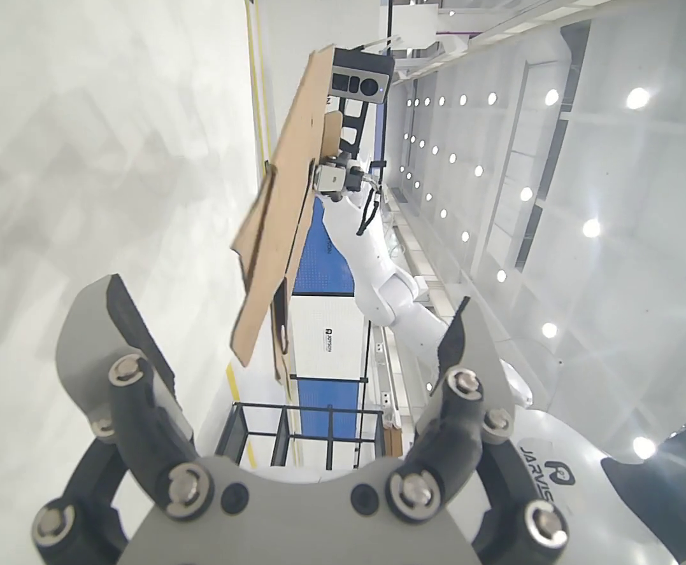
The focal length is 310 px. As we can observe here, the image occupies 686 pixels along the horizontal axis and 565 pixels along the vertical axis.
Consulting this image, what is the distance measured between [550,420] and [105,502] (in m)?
0.589

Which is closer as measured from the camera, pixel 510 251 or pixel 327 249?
pixel 327 249

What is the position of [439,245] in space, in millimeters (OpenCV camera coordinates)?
(2195, -840, 7310)

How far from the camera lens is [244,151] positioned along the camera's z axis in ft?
1.863

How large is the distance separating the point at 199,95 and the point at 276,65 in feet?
9.027

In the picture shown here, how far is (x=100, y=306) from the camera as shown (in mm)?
75

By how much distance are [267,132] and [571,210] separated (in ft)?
13.615

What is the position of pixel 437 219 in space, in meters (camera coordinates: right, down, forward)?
(2.199, -1.462, 7.410)

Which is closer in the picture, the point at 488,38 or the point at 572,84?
the point at 572,84

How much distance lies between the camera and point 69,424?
183 millimetres

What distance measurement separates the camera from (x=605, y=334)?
394.0cm

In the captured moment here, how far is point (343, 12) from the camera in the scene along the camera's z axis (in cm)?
235.9

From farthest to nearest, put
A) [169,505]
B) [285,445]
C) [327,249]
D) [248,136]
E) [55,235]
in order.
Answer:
[327,249] > [285,445] > [248,136] > [55,235] > [169,505]

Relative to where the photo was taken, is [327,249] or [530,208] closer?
[327,249]

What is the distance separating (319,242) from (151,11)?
3050mm

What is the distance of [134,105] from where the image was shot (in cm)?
24.2

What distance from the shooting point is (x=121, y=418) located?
61mm

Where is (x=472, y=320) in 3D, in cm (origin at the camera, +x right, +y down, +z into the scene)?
(4.4, 1.3, 11.0)

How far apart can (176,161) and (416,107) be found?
800.0 centimetres

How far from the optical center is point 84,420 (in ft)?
0.645

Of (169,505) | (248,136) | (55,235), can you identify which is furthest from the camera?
(248,136)

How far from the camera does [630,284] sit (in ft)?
12.072

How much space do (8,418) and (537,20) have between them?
625.3 cm
